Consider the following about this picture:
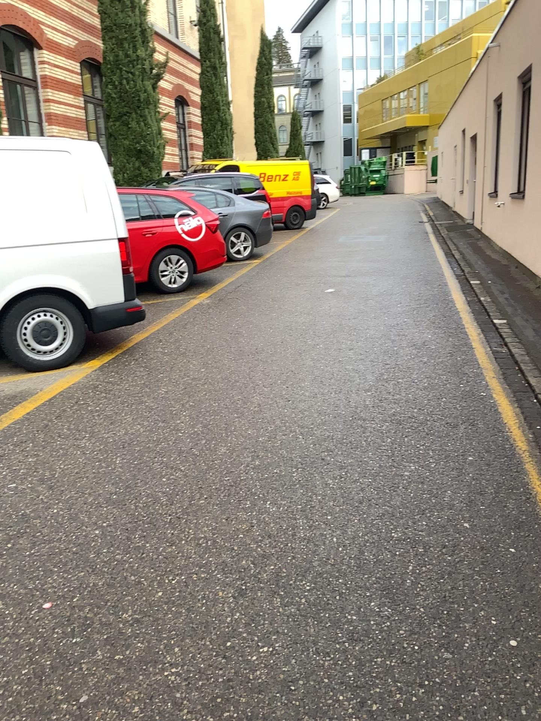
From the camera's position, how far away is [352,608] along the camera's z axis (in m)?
2.20

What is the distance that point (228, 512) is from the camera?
285cm

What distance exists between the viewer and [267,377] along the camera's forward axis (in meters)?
4.67

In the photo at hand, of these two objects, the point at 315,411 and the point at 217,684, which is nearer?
the point at 217,684

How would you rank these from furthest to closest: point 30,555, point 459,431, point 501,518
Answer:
1. point 459,431
2. point 501,518
3. point 30,555

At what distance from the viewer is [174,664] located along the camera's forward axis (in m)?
1.98

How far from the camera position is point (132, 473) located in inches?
128

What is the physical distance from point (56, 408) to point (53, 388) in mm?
429

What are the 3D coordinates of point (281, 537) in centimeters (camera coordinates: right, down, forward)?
(5, 82, 264)

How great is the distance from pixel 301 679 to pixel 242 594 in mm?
445

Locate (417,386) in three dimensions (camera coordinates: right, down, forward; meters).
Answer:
(1.09, 0.25, 4.43)

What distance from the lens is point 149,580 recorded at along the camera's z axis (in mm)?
2389

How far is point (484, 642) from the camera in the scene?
6.68 ft

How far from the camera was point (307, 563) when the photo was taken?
246 centimetres

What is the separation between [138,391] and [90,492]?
1477 mm

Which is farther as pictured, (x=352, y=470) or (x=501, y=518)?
(x=352, y=470)

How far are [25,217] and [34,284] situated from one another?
54 centimetres

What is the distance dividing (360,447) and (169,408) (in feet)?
4.57

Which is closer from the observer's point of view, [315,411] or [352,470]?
[352,470]

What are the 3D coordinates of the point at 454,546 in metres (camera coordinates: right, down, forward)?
(0.79, 0.83, 2.56)

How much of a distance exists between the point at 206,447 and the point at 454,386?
77.0 inches

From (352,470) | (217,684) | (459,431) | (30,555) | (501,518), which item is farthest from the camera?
(459,431)

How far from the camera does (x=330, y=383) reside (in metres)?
4.54
